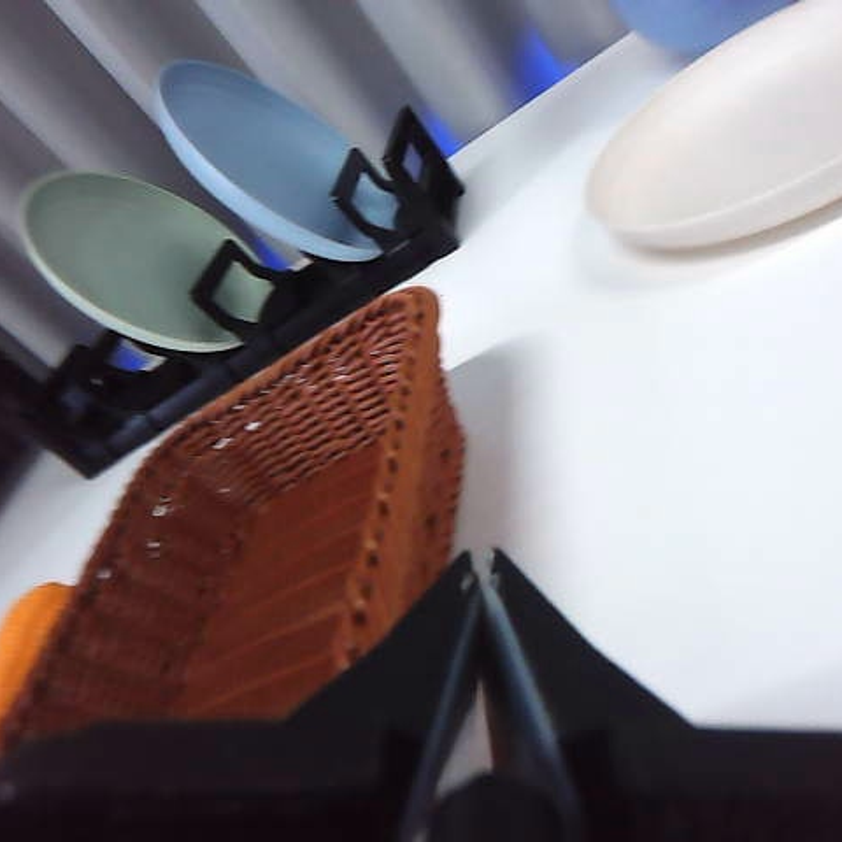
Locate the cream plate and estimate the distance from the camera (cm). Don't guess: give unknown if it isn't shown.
(804,114), 39.5 centimetres
